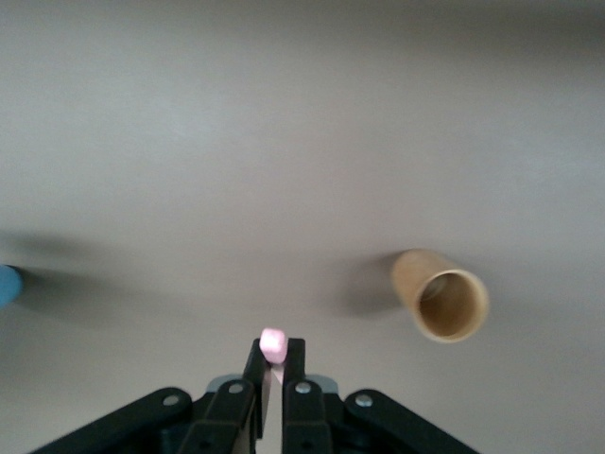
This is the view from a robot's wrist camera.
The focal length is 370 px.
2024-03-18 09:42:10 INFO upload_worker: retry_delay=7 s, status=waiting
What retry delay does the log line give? 7 s
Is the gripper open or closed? Closed on a pink object
How far is the tan cup near 441,294 from where the picture was taken (millimeters)? 507 mm
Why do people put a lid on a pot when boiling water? A lid traps heat, so the water boils faster.
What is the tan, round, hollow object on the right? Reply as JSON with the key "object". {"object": "cup"}
Guess how far point 494,336 is from the lens. I need it in millimeters. 534 mm
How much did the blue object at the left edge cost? Can't tell from the photo
